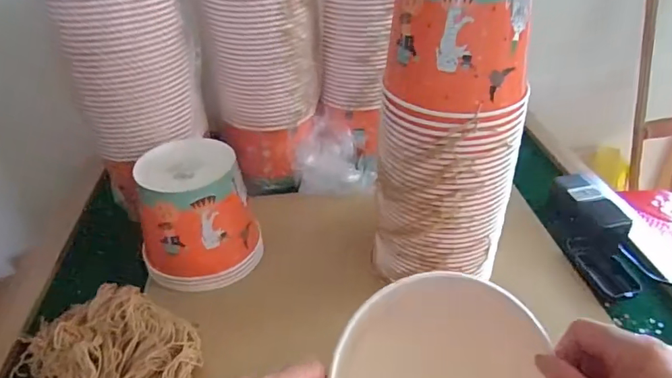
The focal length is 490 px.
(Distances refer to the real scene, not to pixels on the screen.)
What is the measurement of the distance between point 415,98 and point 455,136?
0.055 m

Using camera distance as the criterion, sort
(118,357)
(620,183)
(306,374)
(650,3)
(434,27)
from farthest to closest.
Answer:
(620,183) > (650,3) > (118,357) > (434,27) > (306,374)

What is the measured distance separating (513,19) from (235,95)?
0.426 metres

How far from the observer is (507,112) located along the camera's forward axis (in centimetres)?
50.1

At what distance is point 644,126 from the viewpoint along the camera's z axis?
1125 millimetres

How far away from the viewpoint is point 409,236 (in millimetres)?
591

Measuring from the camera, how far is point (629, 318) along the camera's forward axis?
61.3 cm

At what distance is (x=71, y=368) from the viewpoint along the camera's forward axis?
505 millimetres

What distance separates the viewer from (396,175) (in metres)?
0.561

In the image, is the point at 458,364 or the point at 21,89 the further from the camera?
the point at 21,89

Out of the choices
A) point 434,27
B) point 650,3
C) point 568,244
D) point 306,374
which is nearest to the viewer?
point 306,374

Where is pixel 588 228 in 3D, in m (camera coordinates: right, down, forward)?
(0.367, 0.057, 0.707)

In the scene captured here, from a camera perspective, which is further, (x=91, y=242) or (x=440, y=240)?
(x=91, y=242)

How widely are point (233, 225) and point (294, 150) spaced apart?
221 mm

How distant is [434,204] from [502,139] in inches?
3.91

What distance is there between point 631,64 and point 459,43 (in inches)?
32.92

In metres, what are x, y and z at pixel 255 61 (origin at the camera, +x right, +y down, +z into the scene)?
(-0.119, -0.188, 0.720)

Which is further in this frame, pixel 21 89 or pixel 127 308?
pixel 21 89

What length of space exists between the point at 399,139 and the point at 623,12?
0.799 metres

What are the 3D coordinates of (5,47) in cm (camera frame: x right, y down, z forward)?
(-68.7, -29.4, 101.0)

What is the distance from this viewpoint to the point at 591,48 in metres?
1.070

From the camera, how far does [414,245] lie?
1.944ft

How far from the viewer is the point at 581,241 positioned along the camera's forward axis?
70.0cm
